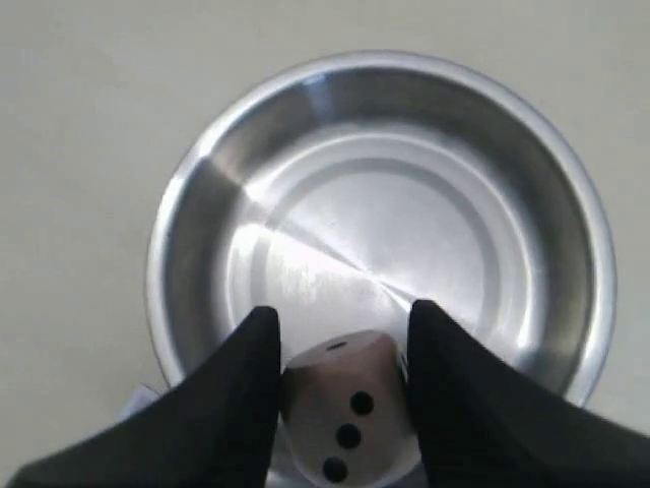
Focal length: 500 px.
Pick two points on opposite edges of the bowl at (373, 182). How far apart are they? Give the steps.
Actual size ≈ 17.2 cm
Edges: (158, 212), (610, 234)
Size in the image = √((610 - 158)² + (234 - 212)²) = 453 px
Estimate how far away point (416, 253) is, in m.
0.23
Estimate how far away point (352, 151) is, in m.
0.24
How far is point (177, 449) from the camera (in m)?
0.06
